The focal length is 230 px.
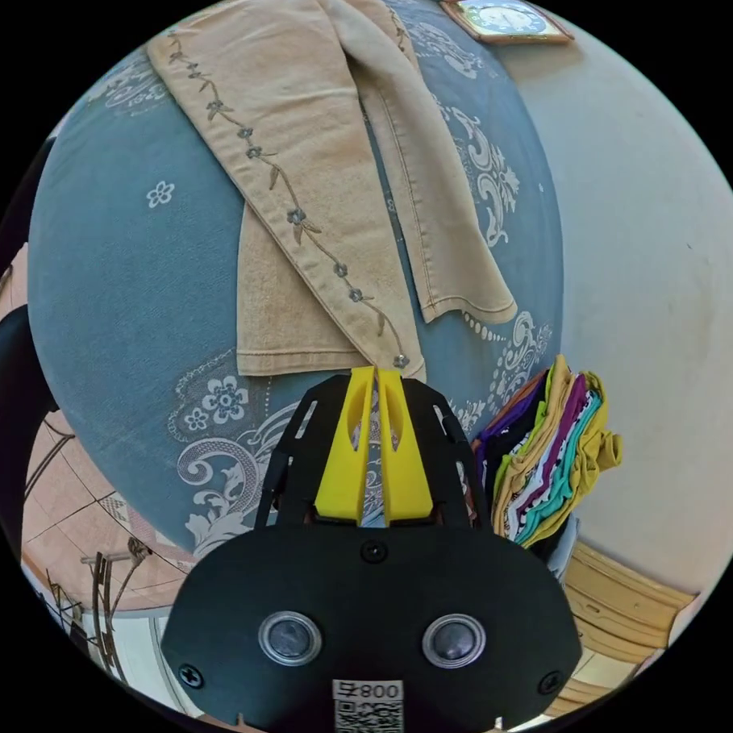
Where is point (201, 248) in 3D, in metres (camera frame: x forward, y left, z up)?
(0.144, 0.135, 0.098)

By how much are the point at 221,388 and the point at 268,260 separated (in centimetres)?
11.8

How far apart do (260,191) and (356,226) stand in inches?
3.71

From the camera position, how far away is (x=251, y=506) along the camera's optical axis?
0.21 metres

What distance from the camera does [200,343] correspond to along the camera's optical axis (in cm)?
16.3

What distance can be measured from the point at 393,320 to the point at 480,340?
212 millimetres

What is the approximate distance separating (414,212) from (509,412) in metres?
0.45

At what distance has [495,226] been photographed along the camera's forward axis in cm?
32.1

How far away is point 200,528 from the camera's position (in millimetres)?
178

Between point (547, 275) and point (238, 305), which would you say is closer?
point (238, 305)

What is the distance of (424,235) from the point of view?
243mm

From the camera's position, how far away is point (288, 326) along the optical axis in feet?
0.63

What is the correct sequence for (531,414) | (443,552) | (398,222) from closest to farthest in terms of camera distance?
(443,552), (398,222), (531,414)

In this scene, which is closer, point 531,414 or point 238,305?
point 238,305

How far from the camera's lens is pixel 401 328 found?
0.23m

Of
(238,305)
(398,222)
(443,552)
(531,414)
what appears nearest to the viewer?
(443,552)

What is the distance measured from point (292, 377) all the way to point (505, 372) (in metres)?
0.43

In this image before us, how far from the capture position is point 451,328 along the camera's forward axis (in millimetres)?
313

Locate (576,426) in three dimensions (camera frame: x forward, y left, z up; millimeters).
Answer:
(356, -460, -124)

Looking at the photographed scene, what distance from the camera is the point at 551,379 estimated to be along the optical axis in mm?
439

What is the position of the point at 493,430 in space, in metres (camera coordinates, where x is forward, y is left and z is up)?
(0.416, -0.264, -0.130)

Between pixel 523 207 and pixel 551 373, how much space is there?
39.9 cm

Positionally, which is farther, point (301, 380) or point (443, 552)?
point (301, 380)
